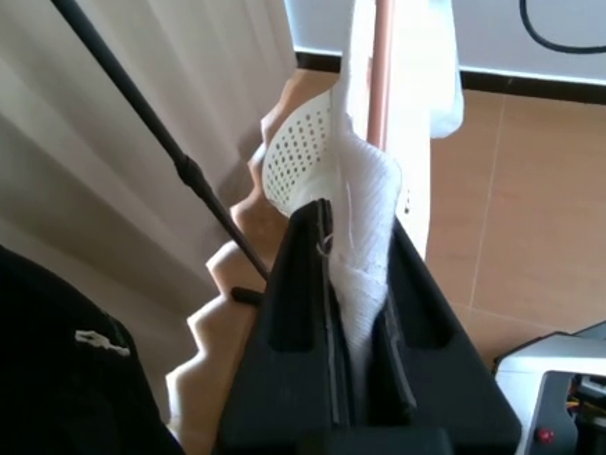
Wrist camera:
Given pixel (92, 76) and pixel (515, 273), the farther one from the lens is pixel (515, 273).
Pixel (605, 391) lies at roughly 100 cm from the camera.
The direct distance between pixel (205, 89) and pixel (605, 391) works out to 123 cm.
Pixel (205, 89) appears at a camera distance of 123 cm.
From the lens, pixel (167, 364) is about 138 cm away.
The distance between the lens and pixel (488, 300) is 130 cm.
